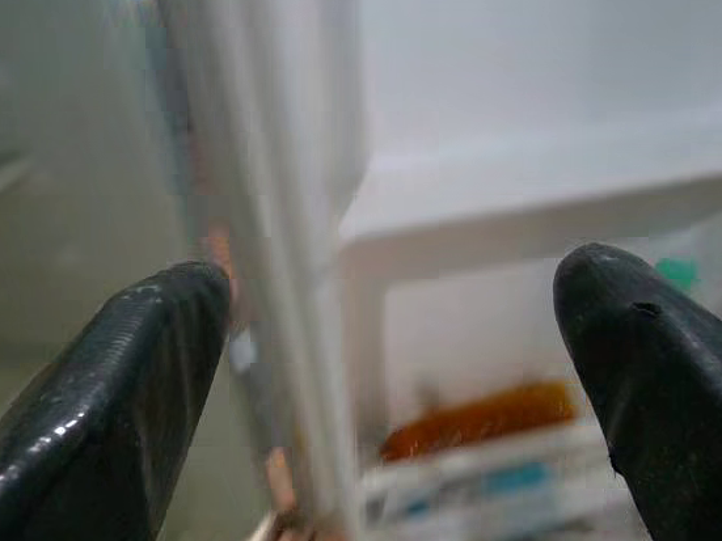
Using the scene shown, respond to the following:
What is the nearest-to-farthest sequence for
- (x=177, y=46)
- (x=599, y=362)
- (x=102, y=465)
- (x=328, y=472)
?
(x=102, y=465) < (x=599, y=362) < (x=177, y=46) < (x=328, y=472)

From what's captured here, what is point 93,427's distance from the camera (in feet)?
0.193

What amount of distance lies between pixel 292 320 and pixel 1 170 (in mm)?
229

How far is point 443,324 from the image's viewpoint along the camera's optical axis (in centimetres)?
46.1

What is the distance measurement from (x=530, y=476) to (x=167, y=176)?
38.3 centimetres

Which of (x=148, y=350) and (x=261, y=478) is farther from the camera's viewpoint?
(x=261, y=478)

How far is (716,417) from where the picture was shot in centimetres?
6.2

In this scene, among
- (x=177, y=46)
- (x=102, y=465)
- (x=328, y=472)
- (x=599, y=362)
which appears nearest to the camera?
(x=102, y=465)

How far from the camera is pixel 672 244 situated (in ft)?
1.510

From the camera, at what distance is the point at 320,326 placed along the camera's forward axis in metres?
0.351

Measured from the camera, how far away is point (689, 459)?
67mm

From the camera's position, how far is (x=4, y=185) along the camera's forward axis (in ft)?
1.234

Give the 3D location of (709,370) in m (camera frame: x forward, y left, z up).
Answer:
(0.063, -0.041, -0.012)

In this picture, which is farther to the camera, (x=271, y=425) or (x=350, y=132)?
(x=271, y=425)

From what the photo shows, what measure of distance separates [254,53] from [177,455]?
253mm

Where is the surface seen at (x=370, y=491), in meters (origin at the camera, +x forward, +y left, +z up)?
(0.428, -0.007, -0.176)

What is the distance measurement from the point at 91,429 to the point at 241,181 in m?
0.271

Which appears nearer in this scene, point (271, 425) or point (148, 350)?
point (148, 350)

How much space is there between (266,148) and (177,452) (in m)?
0.253

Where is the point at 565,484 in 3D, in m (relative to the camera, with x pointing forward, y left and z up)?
(0.472, -0.180, -0.188)

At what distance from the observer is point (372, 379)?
1.580 ft

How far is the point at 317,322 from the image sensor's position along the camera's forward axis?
35.1 centimetres

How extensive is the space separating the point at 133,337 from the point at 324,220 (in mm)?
246
